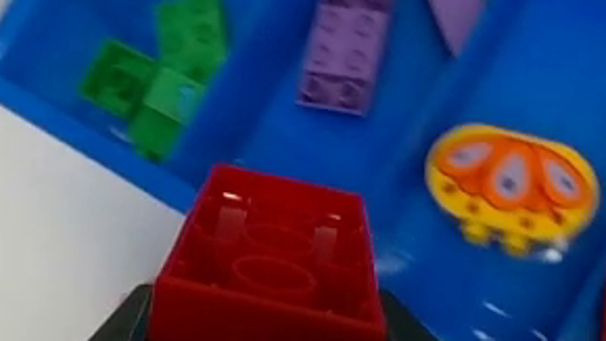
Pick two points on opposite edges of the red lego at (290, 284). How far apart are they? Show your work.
Real size: about 3.4 cm
Edge pixels: (170, 256), (379, 306)
Size in the image = sqrt((379 - 170)^2 + (306 - 256)^2) = 215 px
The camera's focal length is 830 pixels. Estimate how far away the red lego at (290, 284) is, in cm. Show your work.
Depth = focal length * real size / size in the image = 830 * 3.4 / 215 = 13.1 cm
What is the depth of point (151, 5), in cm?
41.4
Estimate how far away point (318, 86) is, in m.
0.362
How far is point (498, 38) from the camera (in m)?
0.354
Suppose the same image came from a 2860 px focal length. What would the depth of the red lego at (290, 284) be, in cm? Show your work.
Depth = focal length * real size / size in the image = 2860 * 3.4 / 215 = 45.2 cm
